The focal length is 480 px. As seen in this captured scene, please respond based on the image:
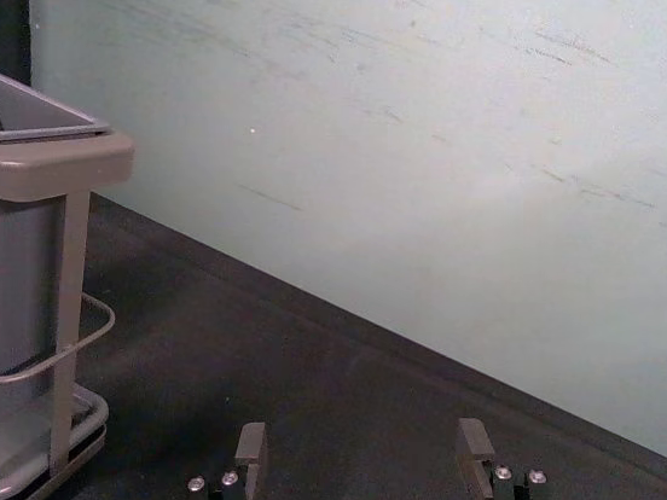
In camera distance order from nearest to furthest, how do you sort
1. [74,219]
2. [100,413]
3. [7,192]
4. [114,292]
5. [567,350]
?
[7,192]
[74,219]
[100,413]
[114,292]
[567,350]

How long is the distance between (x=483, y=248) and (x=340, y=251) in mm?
217

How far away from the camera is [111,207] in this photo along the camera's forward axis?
1.497ft

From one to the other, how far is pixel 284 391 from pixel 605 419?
2.008 ft

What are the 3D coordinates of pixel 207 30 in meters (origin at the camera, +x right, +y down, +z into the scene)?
(-0.184, -0.320, 0.695)

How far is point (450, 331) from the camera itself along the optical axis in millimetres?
743

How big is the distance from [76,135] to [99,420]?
15.0 cm

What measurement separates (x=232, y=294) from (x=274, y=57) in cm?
42.2

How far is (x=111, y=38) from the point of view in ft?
2.45

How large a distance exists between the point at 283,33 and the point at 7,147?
600 mm

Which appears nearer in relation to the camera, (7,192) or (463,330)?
(7,192)

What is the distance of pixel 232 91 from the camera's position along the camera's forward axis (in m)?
0.71

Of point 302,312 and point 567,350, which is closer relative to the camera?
point 302,312

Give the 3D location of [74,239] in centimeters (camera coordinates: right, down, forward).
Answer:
(-9.1, -0.4, 16.5)

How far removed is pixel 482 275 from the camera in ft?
2.28

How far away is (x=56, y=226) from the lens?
0.523ft

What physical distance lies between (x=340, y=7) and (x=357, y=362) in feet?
1.59

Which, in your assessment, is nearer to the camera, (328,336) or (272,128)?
(328,336)

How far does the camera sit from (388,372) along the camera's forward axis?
369mm

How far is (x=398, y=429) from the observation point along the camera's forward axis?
12.60 inches

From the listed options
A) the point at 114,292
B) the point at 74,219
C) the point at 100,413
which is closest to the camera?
the point at 74,219

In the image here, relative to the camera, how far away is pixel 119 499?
8.99 inches

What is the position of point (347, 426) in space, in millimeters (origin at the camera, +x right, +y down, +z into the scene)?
(9, 116, 309)
